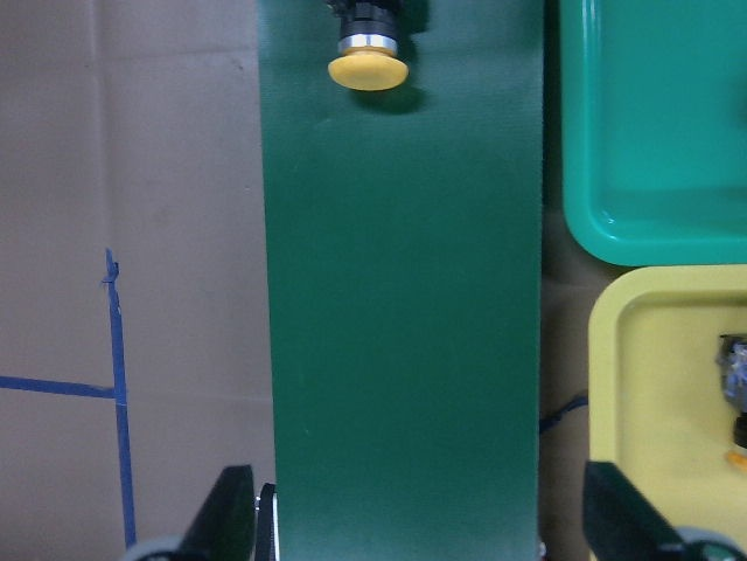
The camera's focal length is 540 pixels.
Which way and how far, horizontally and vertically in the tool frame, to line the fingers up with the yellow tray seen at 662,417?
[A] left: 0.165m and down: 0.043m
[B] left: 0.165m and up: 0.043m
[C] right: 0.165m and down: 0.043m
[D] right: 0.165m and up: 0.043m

C

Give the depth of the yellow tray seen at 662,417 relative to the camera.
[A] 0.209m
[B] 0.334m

B

